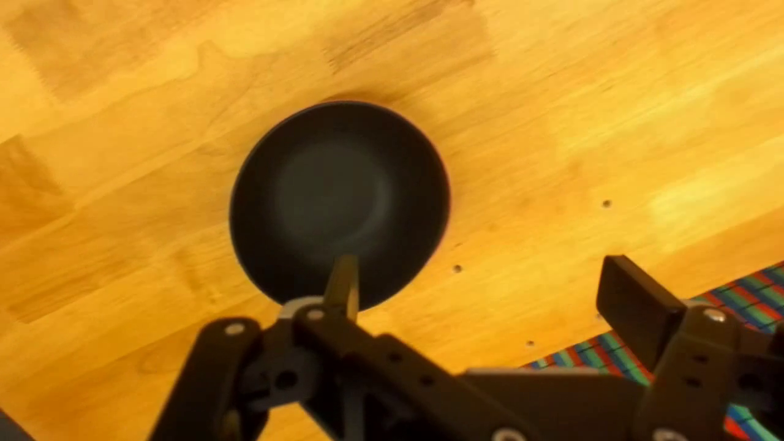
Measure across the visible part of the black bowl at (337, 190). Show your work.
Actual size ≈ 18.3 cm
Edge pixels: (231, 195), (449, 214)
Size in the image = √((449 - 231)² + (214 - 195)²) = 219 px
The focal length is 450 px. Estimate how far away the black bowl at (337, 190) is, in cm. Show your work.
Depth = focal length · actual size / size in the image = 450 · 18.3 / 219 = 37.6 cm
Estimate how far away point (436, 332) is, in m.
0.497
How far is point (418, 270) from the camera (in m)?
0.396
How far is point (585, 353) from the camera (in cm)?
51.4
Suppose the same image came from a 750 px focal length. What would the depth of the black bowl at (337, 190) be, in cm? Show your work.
Depth = focal length · actual size / size in the image = 750 · 18.3 / 219 = 62.7 cm
